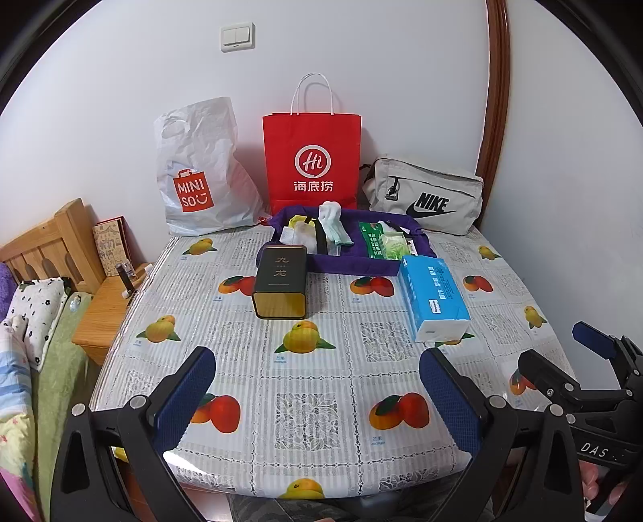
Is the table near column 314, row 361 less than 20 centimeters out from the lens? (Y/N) N
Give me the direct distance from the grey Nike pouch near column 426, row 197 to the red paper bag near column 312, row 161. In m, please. 0.306 meters
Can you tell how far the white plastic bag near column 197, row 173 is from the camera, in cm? 44.2 centimeters
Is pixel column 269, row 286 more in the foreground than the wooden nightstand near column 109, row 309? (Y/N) Y
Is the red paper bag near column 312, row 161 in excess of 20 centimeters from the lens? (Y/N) Y
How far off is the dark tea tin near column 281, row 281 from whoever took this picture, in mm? 365 millimeters
